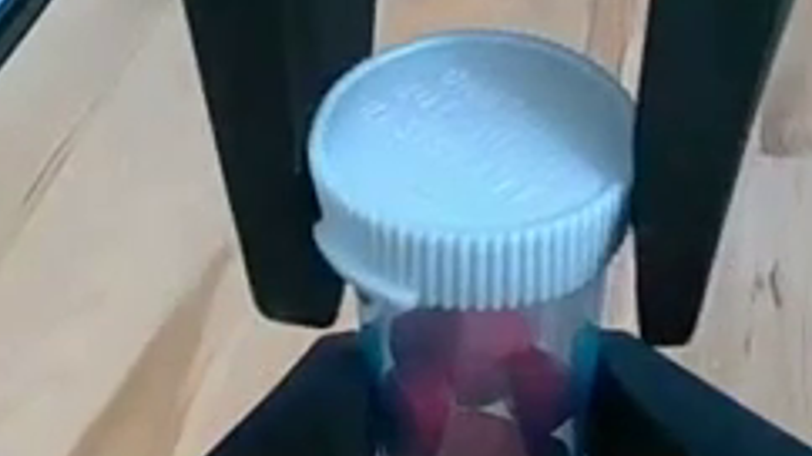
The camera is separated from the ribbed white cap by 3.4 inches.
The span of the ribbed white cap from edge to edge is 1.0 inches.
